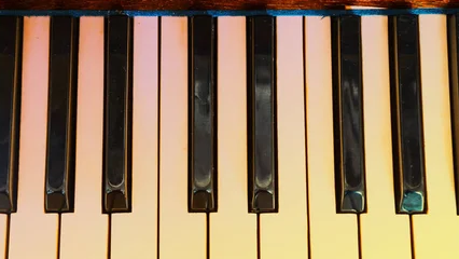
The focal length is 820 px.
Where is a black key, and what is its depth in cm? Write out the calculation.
Location: (5, 116)
Opposite edges: (1, 213), (8, 16)
Apparent span = √((8 - 1)² + (213 - 16)²) = 197 px
Physical span ≈ 9.2 cm
Distance from the camera = focal length · physical span / apparent span = 820 · 9.2 / 197 = 38.3 cm
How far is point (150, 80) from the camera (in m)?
0.389
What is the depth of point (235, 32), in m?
0.393
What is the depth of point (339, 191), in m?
0.383
